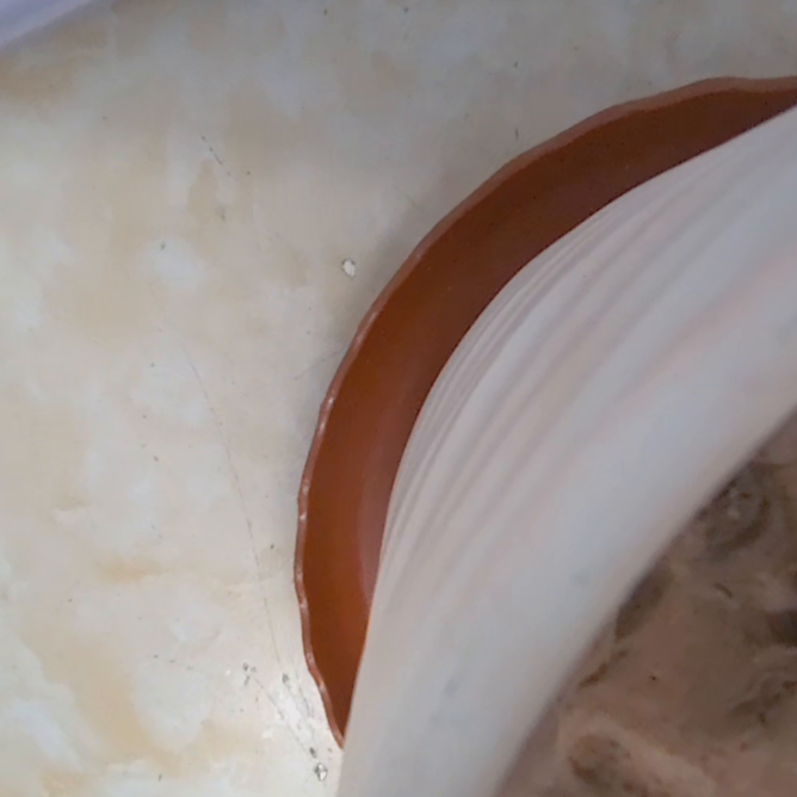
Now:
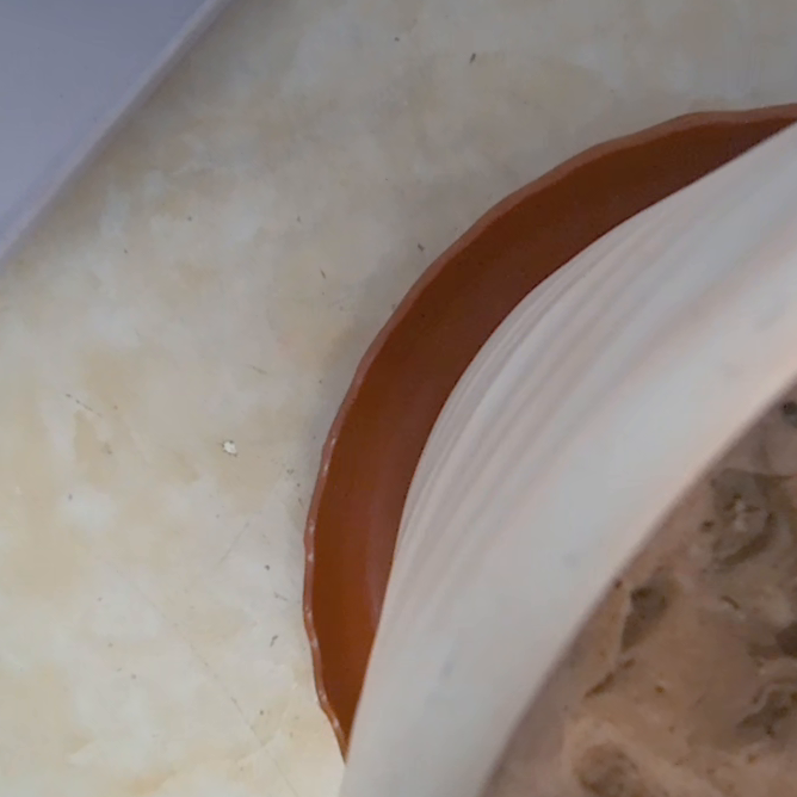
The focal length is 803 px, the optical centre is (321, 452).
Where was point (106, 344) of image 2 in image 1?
[264, 102]
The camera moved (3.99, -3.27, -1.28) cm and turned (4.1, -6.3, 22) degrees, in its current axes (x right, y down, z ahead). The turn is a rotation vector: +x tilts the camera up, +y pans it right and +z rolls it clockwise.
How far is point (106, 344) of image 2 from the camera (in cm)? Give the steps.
Match in image 1: (264, 102)
Lens distortion: small, but non-square pixels can throw off triangulation
Depth by eye ≈ 22.1 cm
